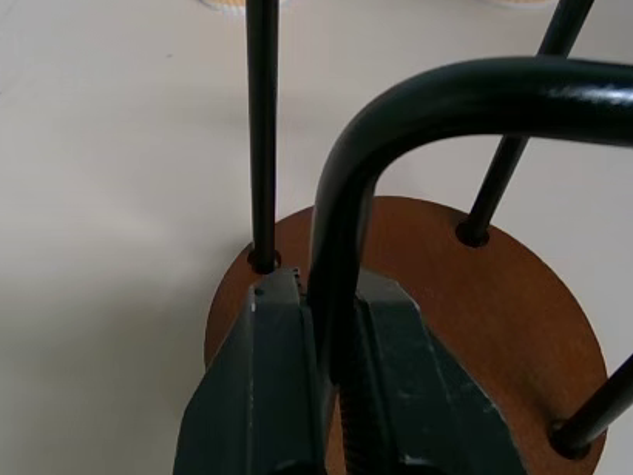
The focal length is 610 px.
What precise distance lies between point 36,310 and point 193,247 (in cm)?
5.9

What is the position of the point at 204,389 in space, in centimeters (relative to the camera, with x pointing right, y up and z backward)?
(-1.3, -1.7, -6.8)

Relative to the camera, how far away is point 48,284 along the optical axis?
0.206 metres

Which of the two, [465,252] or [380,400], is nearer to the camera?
[380,400]

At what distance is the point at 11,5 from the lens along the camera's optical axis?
0.302 m

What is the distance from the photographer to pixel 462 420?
6.5 centimetres

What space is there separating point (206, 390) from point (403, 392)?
22mm

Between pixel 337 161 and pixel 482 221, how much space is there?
4.27 inches

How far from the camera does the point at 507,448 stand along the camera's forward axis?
0.207 feet

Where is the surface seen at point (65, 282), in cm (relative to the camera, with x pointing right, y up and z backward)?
(-8.9, -1.6, -20.6)

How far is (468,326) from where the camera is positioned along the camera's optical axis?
6.26 inches

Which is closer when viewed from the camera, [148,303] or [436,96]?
[436,96]

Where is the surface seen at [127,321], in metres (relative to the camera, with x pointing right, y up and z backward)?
(-0.063, -0.028, -0.198)

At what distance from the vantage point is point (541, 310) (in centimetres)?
16.2

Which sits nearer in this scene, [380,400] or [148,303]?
[380,400]

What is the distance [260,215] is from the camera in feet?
0.490

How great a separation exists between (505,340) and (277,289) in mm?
94

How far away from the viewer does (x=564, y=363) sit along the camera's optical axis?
0.503 feet

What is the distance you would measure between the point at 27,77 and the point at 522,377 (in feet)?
0.801

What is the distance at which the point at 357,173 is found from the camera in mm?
66

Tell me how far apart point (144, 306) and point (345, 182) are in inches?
5.92
